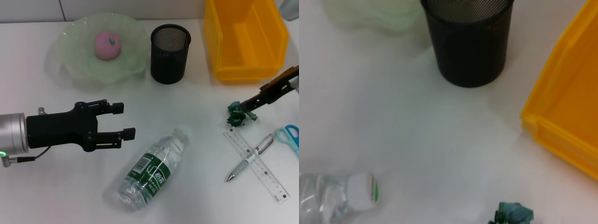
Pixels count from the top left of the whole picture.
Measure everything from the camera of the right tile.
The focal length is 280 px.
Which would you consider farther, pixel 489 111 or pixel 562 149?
pixel 489 111

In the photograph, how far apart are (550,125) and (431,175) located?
0.413ft

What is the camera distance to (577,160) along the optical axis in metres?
0.24

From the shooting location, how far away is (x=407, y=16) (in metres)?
0.38

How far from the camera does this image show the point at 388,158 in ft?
0.98

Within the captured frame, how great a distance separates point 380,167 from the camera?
0.29 m

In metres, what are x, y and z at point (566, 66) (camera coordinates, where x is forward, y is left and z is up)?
(0.239, -0.097, 0.039)

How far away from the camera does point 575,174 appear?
26.9 cm

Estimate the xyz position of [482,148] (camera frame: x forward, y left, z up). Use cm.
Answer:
(29.1, -3.2, -3.7)

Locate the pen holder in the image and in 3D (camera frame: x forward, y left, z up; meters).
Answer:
[469, 42], at (0.252, -0.016, 0.062)

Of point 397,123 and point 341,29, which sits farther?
point 341,29

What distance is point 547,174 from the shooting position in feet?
0.89

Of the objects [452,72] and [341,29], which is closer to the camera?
[452,72]

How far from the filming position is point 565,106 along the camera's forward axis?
298 millimetres

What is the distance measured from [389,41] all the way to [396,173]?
17.2cm

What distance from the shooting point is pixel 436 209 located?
0.27m

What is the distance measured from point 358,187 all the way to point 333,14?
0.862ft

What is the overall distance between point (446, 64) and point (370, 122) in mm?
107
